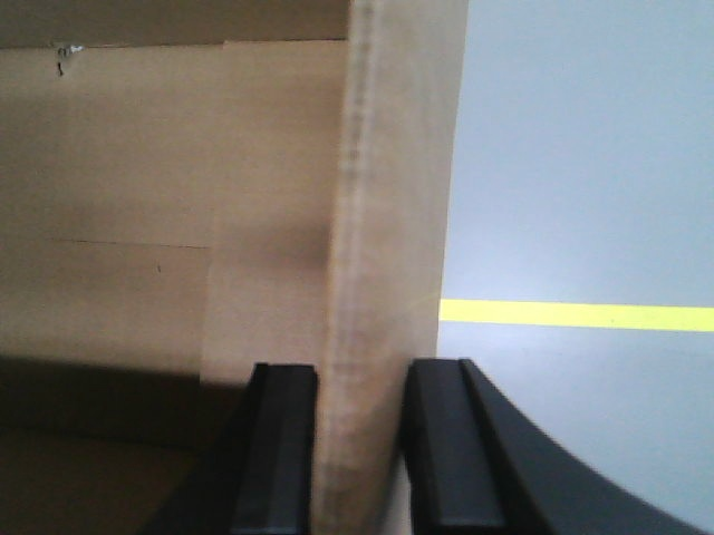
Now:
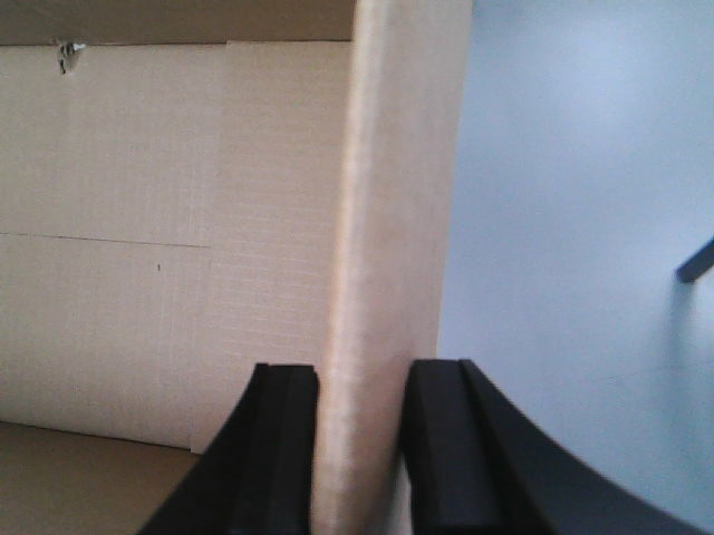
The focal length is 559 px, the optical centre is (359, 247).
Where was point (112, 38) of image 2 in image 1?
[107, 38]
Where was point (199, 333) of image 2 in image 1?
[198, 334]
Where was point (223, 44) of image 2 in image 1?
[221, 44]
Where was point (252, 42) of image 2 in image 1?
[249, 41]
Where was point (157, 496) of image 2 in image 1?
[158, 498]
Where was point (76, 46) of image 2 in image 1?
[73, 48]
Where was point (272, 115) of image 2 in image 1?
[270, 114]
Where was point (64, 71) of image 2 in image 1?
[61, 74]
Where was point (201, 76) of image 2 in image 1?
[197, 76]
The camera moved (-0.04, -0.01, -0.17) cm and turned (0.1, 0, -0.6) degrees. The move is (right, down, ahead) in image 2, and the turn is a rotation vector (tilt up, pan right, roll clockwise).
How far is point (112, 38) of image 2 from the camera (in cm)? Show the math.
In image 1: (107, 38)
Lens distortion: small
Corrected for the turn = (107, 38) rotated by (-0.1, 0, 0.6) degrees = (109, 36)
Shift in x = 109 − 112 = -3 px, too small to triangulate
Depth ≈ 35.3 cm
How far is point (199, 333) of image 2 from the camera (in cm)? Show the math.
In image 1: (198, 334)
Lens distortion: small
Corrected for the turn = (198, 334) rotated by (-0.1, 0, 0.6) degrees = (197, 333)
Shift in x = 197 − 199 = -2 px, too small to triangulate
Depth ≈ 33.1 cm
